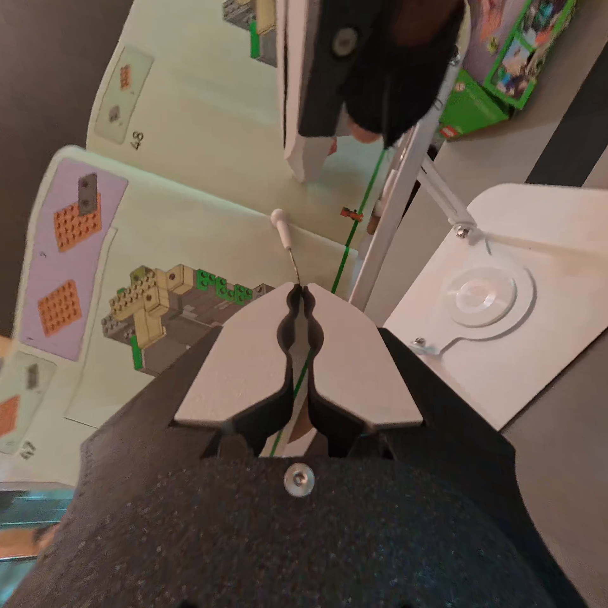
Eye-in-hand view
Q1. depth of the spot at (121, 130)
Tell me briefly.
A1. The estimated depth of the spot at (121, 130) from the camera is 15.0 cm.

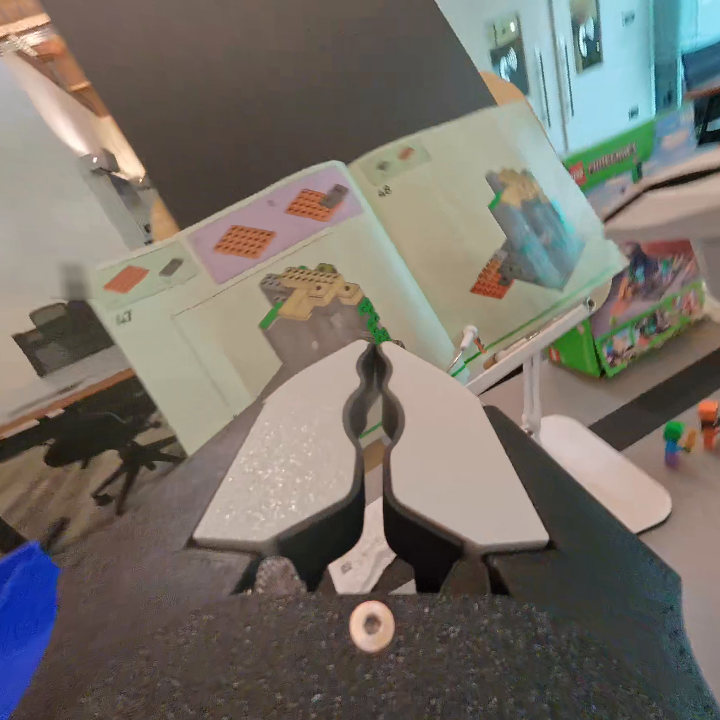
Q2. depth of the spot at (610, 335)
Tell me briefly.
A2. The estimated depth of the spot at (610, 335) from the camera is 44.5 cm.

